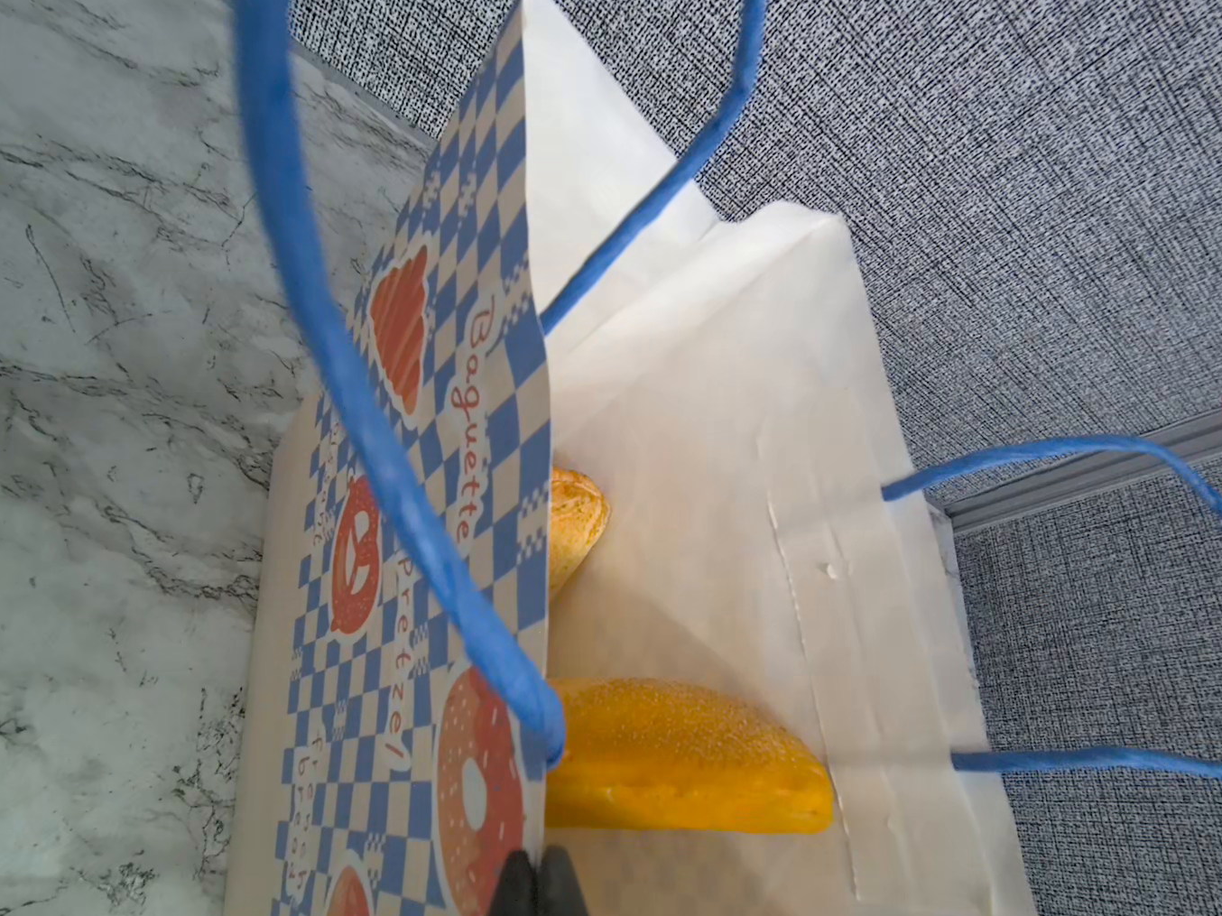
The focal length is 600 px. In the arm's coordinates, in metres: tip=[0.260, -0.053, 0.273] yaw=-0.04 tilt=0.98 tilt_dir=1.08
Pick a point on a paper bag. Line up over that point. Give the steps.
Paper bag: at (712, 447)
Spot straight below the gripper: (364, 851)
Offset right in the image ≈ 0.122 m
Offset up in the image ≈ 0.130 m
Image right, in the arm's axes = (cos(yaw), sin(yaw)) = (cos(-0.04), sin(-0.04)) = (0.999, -0.040)
Image up, in the arm's axes = (-sin(yaw), cos(yaw)) = (0.040, 0.999)
Move = offset right × image right + offset up × image up = 0.122 × (0.999, -0.040) + 0.130 × (0.040, 0.999) = (0.127, 0.125) m
Goal = tip + move = (0.260, -0.053) + (0.127, 0.125) = (0.387, 0.072) m
Distance to move = √(0.127² + 0.125²) = 0.178 m
Already lined up (within 0.02 m)? 0.178 ≥ 0.02, so no
